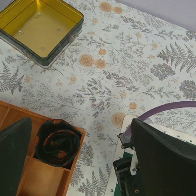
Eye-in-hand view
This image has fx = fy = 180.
The rolled dark cloth at pixel (x=57, y=140) has a depth from the camera of 35.9 cm.
